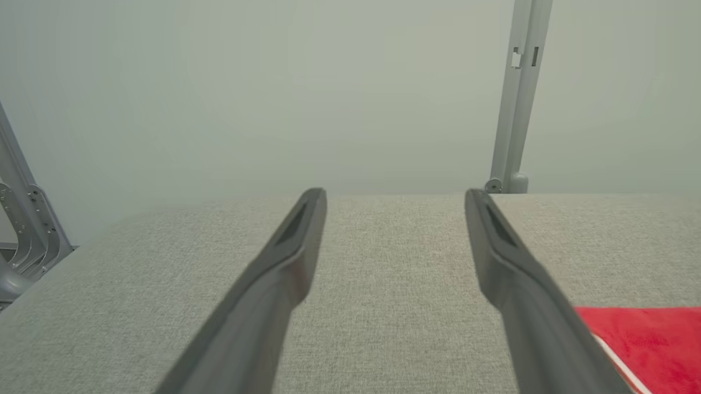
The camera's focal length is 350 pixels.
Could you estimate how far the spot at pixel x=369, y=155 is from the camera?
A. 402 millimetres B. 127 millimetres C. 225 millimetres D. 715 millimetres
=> D
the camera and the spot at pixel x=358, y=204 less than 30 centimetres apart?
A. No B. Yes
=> A
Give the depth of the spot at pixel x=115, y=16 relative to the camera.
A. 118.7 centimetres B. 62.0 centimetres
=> B
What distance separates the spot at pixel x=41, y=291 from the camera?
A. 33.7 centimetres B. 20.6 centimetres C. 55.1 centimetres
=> A
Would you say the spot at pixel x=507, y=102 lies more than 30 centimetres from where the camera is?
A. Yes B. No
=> A
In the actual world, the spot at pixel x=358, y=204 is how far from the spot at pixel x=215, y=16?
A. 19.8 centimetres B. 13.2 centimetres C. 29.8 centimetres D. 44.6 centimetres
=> D
